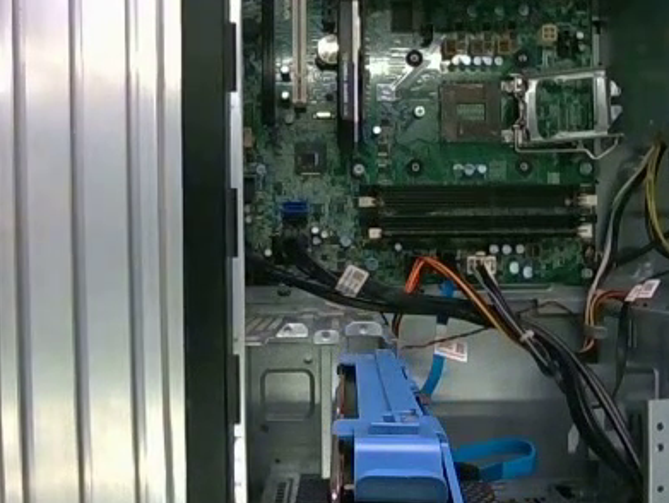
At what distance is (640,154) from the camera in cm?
47.5

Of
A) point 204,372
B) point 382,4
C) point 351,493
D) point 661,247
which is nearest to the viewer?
point 351,493

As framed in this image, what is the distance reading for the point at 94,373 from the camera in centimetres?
48.5

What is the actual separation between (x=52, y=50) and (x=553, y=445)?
46.0cm

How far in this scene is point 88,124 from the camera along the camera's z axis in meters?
0.488

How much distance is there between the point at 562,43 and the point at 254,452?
359 millimetres

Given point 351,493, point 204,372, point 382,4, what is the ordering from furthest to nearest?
point 382,4
point 204,372
point 351,493

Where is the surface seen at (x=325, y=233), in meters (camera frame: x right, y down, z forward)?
(-0.006, -0.012, 0.461)

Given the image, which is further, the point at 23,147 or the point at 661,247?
the point at 23,147

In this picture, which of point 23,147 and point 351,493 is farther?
point 23,147

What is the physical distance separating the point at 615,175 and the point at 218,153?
30.4 centimetres

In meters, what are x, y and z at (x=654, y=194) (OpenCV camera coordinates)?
(0.229, -0.041, 0.479)

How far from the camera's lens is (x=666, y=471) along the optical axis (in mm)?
321

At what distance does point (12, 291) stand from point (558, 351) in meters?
0.374

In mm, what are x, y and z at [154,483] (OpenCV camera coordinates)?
(-128, 165, 483)

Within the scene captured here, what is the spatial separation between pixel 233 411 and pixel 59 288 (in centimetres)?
23.3

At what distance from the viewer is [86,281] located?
0.486 meters

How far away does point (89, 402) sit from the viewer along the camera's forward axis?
19.14 inches

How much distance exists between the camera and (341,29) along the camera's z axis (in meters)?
0.399

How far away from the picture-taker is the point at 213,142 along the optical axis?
309 millimetres

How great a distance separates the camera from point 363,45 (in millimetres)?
409

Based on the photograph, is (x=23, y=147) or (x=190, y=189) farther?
(x=23, y=147)

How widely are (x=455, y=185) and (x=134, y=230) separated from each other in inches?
9.04
